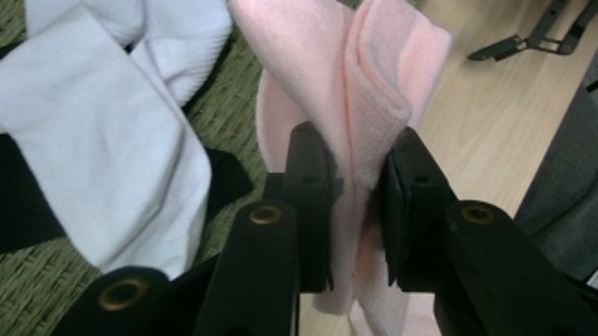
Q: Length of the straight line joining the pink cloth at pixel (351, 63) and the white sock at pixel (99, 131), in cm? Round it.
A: Roughly 18 cm in a straight line.
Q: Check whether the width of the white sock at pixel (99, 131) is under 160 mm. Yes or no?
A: Yes
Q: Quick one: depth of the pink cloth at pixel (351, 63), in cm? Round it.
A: I'd estimate 10 cm.
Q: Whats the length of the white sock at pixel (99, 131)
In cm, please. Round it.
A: Roughly 16 cm.
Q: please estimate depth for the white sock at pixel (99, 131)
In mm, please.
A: Maybe 226 mm.
